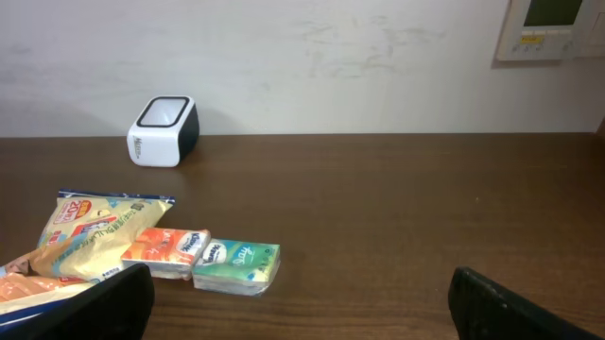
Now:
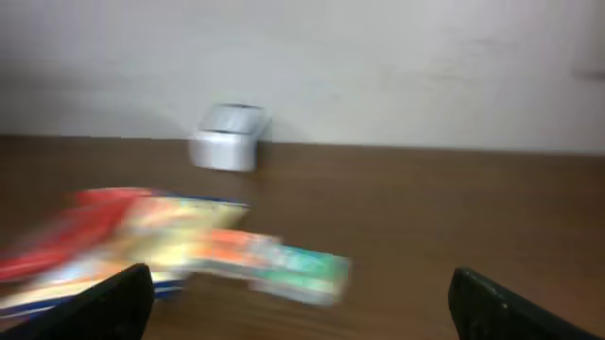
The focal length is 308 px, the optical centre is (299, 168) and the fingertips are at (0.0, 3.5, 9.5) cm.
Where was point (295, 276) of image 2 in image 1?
[228, 269]
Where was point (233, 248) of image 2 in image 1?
[164, 247]
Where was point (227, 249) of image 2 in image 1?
[158, 248]
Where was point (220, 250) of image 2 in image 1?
[151, 250]
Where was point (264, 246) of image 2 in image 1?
[195, 242]
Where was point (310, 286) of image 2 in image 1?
[243, 277]
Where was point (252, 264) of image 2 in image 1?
[185, 261]
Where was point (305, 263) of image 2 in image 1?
[237, 254]
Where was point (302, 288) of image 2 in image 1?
[235, 280]
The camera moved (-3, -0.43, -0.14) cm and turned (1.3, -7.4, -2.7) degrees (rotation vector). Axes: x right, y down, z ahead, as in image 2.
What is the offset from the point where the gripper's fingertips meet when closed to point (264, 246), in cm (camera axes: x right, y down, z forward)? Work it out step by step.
In image 1: (195, 242)
Lens distortion: small
With the camera's turn undone = (195, 242) rotated by (-1.3, 7.4, 2.7) degrees = (234, 243)
Disparity in x = 234 − 264 = -30 px
Pixels from centre = 234 − 299 = -65 px
Depth = (focal length × move right − pixels from centre × move ahead) ÷ disparity = (308 × (-3) − (-65) × (-0.14)) ÷ (-30) = (-924 − 9.1) ÷ (-30) = -933.1 ÷ (-30) = 31.1 cm
Right of the camera = (x − centre x) × depth ÷ focal length = (264 − 299) × 31.1 ÷ 308 = -3.5 cm
Down from the camera = (y − centre y) × depth ÷ focal length = (246 − 168) × 31.1 ÷ 308 = 7.9 cm
From the fingertips = (right, down, depth) − fingertips = (-3.5, 7.9, 31.1) − (0.0, 3.5, 9.5) = (-3.5, 4.4, 21.6) cm
Would the fingertips close on that exact spot? no
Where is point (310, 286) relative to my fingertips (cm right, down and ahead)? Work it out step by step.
In image 1: (243, 277)
Lens distortion: small
With the camera's turn undone = (243, 277) rotated by (-1.3, 7.4, 2.7) degrees = (278, 281)
Disparity in x = 278 − 310 = -32 px
Pixels from centre = 278 − 299 = -21 px
Depth = (focal length × move right − pixels from centre × move ahead) ÷ disparity = (308 × (-3) − (-21) × (-0.14)) ÷ (-32) = (-924 − 2.94) ÷ (-32) = -926.94 ÷ (-32) = 29.0 cm
Right of the camera = (x − centre x) × depth ÷ focal length = (310 − 299) × 29.0 ÷ 308 = 1.0 cm
Down from the camera = (y − centre y) × depth ÷ focal length = (286 − 168) × 29.0 ÷ 308 = 11.1 cm
From the fingertips = (right, down, depth) − fingertips = (1.0, 11.1, 29.0) − (0.0, 3.5, 9.5) = (1.0, 7.6, 19.5) cm
Would the fingertips close on that exact spot? no
